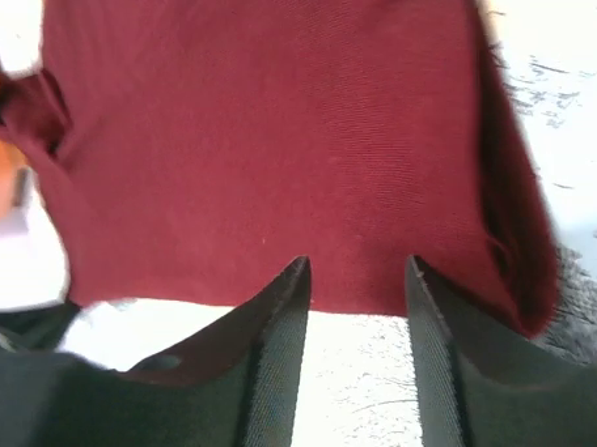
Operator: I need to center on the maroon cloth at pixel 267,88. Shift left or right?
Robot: Left.
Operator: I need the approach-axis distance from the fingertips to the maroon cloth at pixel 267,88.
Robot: 68 mm.
